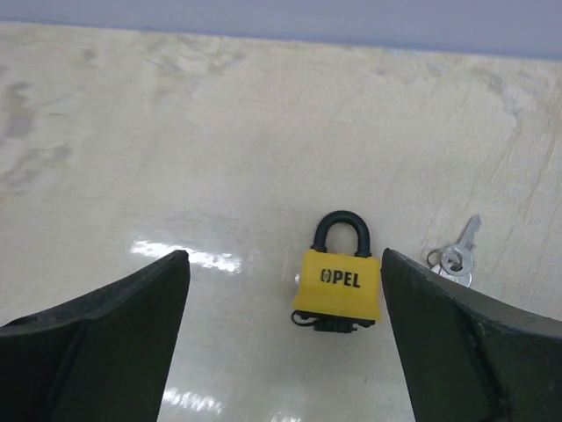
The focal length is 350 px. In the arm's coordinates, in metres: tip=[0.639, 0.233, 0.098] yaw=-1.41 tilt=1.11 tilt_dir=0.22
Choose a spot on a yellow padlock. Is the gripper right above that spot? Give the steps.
Yellow padlock: at (338, 283)
Spot straight below the gripper: (300, 270)
Offset right in the picture ≈ 0.024 m
Offset up in the picture ≈ -0.009 m
Picture right, in the arm's axes = (cos(yaw), sin(yaw)) = (cos(-1.41), sin(-1.41)) = (0.160, -0.987)
Picture up, in the arm's axes = (-sin(yaw), cos(yaw)) = (0.987, 0.160)
Move = offset right × picture right + offset up × picture up = 0.024 × (0.160, -0.987) + (-0.009) × (0.987, 0.160) = (-0.005, -0.025) m
New position = tip + move = (0.639, 0.233) + (-0.005, -0.025) = (0.634, 0.208) m
Length of the move = √((-0.005)² + (-0.025)²) = 0.025 m
Lined up (within 0.02 m)? 0.025 ≥ 0.02, so no
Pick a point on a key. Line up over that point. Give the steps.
Key: at (459, 251)
Spot straight below the gripper: (300, 270)
Offset right in the picture ≈ 0.098 m
Offset up in the picture ≈ 0.010 m
Picture right, in the arm's axes = (cos(yaw), sin(yaw)) = (cos(-1.41), sin(-1.41)) = (0.160, -0.987)
Picture up, in the arm's axes = (-sin(yaw), cos(yaw)) = (0.987, 0.160)
Move = offset right × picture right + offset up × picture up = 0.098 × (0.160, -0.987) + 0.010 × (0.987, 0.160) = (0.026, -0.095) m
New position = tip + move = (0.639, 0.233) + (0.026, -0.095) = (0.665, 0.138) m
Length of the move = √(0.026² + (-0.095)²) = 0.098 m
Already lined up (within 0.02 m)? 0.098 ≥ 0.02, so no
